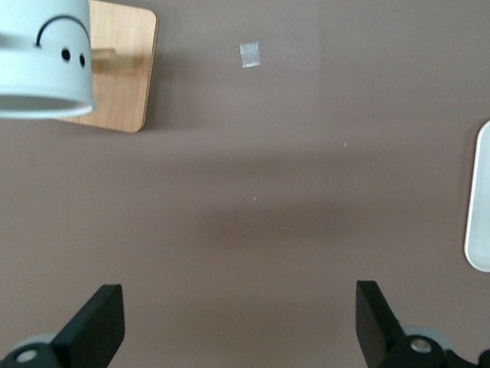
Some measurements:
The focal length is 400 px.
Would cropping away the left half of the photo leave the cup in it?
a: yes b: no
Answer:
b: no
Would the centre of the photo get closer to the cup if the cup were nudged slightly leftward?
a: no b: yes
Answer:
a: no
